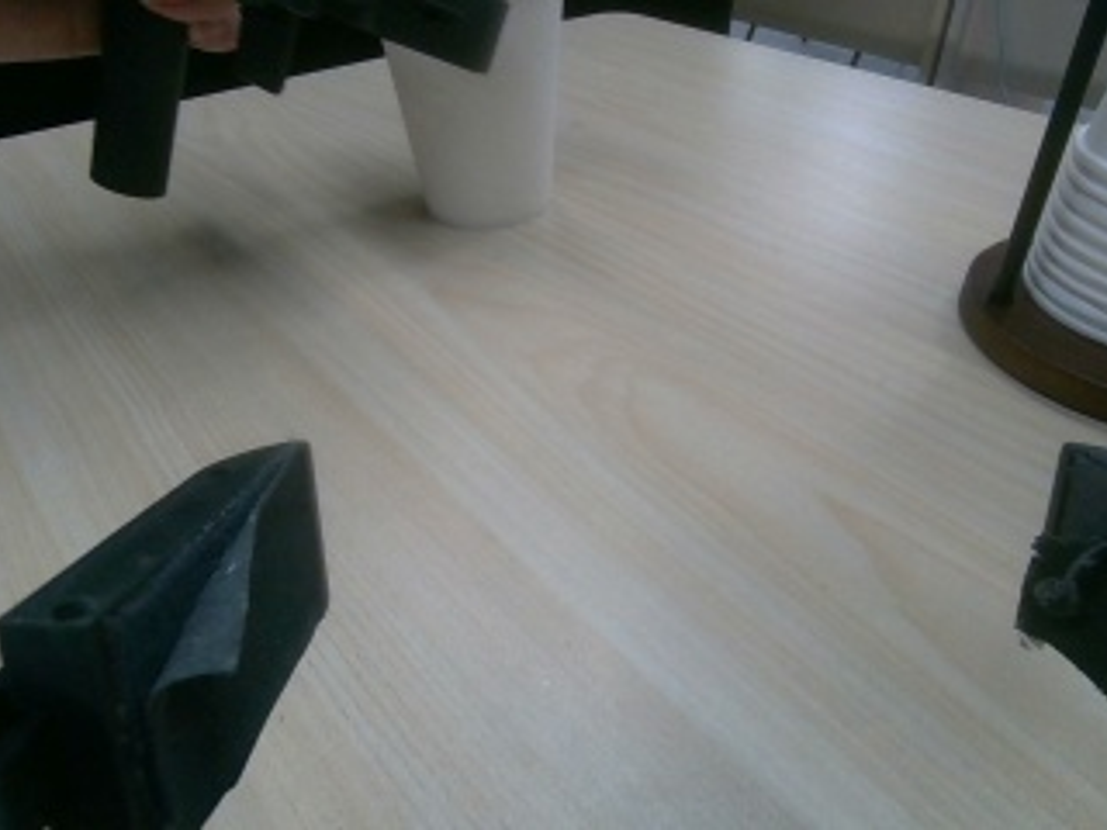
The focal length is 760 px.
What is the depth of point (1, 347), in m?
0.242
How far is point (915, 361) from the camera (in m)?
0.237
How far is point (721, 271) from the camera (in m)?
0.281
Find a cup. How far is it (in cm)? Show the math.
Location: (475, 115)
Edges: (409, 140), (556, 101)
Size in the image = √((556 - 409)² + (140 - 101)²) = 152 px
Real size ≈ 5.9 cm
Distance from the camera = focal length × real size / size in the image = 760 × 5.9 / 152 = 29.5 cm
